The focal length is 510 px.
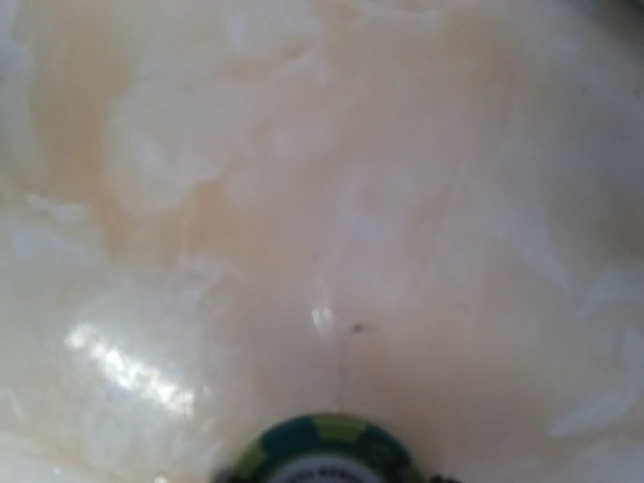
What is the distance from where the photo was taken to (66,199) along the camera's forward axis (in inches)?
3.59

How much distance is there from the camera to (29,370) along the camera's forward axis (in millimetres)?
94

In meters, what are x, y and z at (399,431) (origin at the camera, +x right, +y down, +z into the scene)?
(0.016, 0.036, 0.093)

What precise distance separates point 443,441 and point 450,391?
10 mm

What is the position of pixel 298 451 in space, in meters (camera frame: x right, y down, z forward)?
(-0.003, 0.039, 0.092)

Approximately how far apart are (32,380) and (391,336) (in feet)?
0.236

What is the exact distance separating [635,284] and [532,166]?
0.032 meters

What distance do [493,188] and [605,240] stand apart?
0.025m

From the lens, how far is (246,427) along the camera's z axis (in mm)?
94

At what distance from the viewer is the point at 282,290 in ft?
0.301

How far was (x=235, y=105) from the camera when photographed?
90 mm

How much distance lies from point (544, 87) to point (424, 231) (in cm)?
3.6

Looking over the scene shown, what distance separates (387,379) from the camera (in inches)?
3.65

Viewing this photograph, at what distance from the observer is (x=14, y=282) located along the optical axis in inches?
3.65

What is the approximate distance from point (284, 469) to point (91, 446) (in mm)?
40

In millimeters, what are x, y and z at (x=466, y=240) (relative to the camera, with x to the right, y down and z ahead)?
(27, 0, 91)

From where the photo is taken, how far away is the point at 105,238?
9.2cm

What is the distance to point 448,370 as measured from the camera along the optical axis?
0.093m
